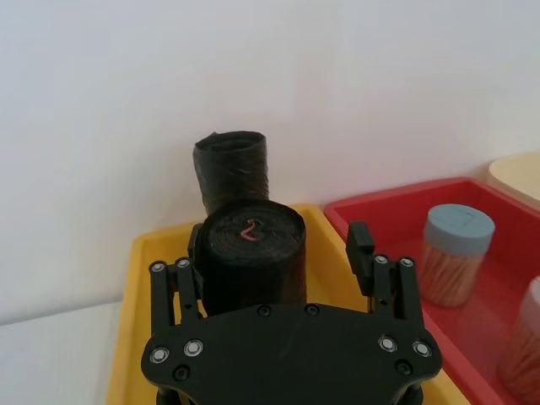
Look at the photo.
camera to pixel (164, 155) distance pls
around 29.3 centimeters
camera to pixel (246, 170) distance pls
around 22.3 centimeters
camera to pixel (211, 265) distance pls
around 14.8 centimeters
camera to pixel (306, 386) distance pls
around 10.6 centimeters
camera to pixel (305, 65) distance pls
around 27.4 centimeters
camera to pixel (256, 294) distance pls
around 14.6 centimeters
